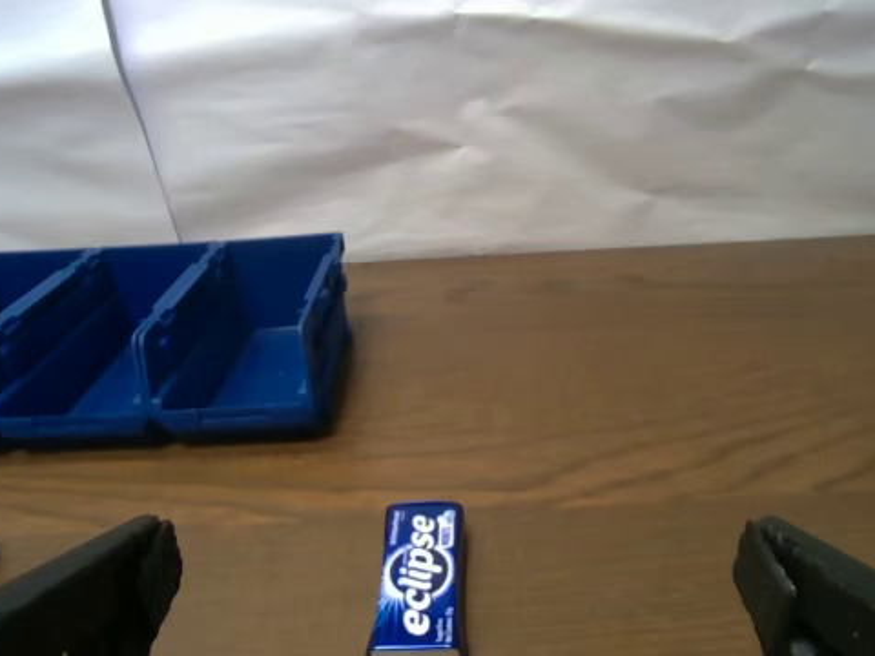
**Question:** What's the along-axis gap between the gripper tips and the dark blue mint box at x=422, y=574 in millimetres?
**Answer:** 109 mm

**Question:** Align with the dark blue mint box at x=422, y=574: left or right?
**Answer:** left

